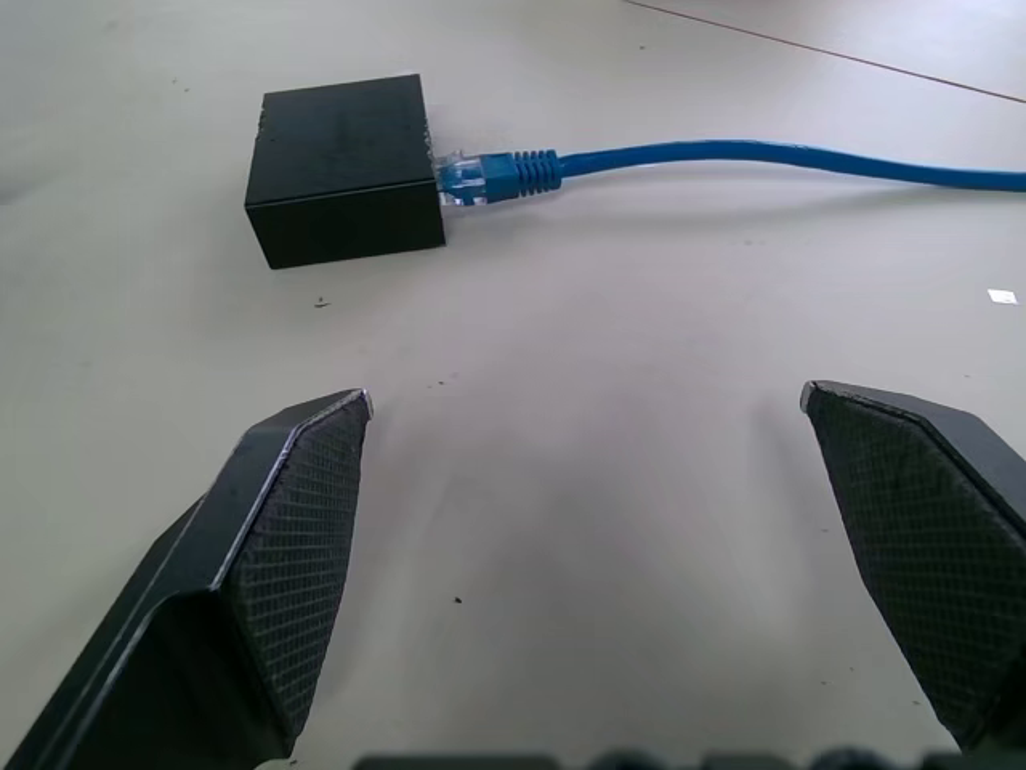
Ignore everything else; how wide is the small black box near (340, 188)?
0.04 metres
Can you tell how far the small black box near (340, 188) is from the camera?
0.14 metres
